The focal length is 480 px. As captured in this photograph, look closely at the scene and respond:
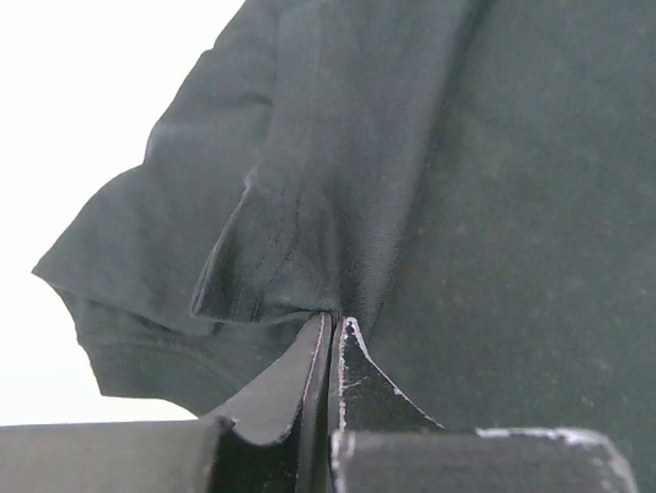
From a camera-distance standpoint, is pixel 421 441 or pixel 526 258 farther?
pixel 526 258

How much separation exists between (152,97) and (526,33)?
182 mm

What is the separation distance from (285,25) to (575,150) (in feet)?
0.467

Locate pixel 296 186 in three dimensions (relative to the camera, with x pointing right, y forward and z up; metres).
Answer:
(-0.013, 0.203, 0.025)

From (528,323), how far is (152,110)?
206 mm

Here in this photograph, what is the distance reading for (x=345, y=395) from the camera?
86 millimetres

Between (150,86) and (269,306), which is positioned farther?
(150,86)

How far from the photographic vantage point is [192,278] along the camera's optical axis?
8.41 inches

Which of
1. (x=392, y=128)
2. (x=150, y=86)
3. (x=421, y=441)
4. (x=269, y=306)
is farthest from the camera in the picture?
(x=150, y=86)

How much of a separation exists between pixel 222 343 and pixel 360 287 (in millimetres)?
66

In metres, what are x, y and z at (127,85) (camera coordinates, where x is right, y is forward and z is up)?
(-0.101, 0.246, 0.081)

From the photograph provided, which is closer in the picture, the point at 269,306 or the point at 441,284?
the point at 269,306

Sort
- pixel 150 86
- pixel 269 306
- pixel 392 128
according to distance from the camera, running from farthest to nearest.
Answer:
pixel 150 86, pixel 392 128, pixel 269 306

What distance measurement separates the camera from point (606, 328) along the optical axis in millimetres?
198

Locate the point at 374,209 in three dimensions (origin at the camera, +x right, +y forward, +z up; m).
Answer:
(0.020, 0.201, 0.015)

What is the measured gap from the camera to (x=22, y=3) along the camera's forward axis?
0.259 m

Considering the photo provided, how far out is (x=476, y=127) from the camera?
214 millimetres

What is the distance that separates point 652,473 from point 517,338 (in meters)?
0.079

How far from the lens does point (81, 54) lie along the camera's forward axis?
25.1 cm

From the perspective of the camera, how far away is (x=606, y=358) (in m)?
0.198

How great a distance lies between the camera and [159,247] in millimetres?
218

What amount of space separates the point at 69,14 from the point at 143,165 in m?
0.101

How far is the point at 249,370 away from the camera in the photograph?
0.691 ft
